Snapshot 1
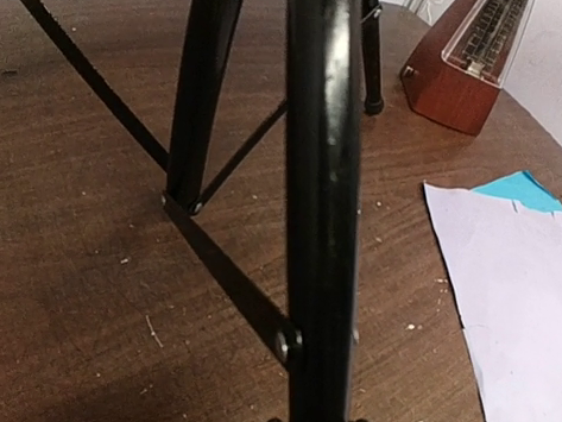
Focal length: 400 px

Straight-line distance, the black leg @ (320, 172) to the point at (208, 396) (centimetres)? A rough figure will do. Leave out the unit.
15
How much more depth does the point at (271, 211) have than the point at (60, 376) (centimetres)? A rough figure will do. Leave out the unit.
10
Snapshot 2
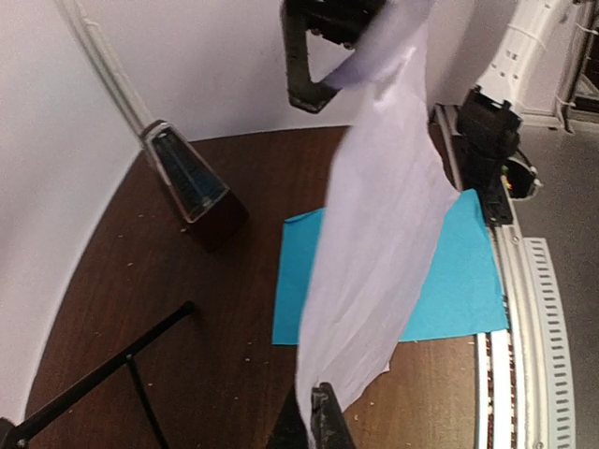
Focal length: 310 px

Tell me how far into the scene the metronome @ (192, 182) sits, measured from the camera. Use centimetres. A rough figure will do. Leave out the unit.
41
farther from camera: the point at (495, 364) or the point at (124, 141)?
point at (124, 141)
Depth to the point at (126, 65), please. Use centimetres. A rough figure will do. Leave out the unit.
58
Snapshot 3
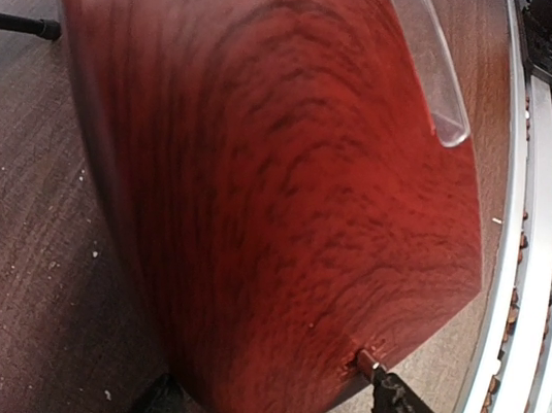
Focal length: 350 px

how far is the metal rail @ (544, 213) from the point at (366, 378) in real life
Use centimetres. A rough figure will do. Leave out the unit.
18
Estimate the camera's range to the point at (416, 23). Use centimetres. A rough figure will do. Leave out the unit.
25
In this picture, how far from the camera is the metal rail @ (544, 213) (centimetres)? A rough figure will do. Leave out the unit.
18
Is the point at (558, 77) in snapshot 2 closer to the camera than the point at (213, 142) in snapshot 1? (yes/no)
No
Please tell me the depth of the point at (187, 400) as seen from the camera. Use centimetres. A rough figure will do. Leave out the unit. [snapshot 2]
35
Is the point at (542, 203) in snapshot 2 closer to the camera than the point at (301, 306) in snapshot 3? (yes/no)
No
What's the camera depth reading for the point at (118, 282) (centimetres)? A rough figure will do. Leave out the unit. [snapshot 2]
48
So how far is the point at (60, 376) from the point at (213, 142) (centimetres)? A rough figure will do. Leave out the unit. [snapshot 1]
19
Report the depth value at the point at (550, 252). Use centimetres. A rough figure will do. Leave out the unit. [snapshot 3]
17
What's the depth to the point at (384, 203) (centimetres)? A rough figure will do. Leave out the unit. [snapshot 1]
29
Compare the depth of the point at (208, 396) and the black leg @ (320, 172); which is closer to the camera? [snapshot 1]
black leg @ (320, 172)
